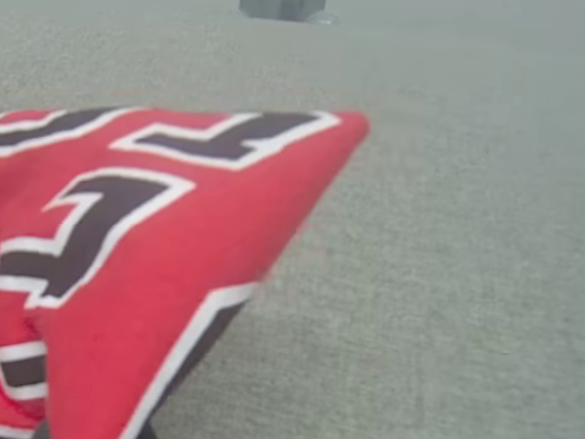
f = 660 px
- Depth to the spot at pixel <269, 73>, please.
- Its depth is about 28.2 centimeters.
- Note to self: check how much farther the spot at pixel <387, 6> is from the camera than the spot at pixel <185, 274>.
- It's 53.5 centimeters farther away.
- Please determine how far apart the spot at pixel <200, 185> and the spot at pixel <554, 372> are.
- Best guess: 11.6 centimeters.
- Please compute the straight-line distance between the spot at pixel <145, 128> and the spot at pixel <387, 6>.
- Approximately 54.5 centimeters.
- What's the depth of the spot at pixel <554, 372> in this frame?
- 17.7 centimeters, roughly.
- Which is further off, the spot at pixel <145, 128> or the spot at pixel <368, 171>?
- That would be the spot at pixel <368, 171>.
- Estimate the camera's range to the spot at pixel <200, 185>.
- Somewhere near 9.7 centimeters.
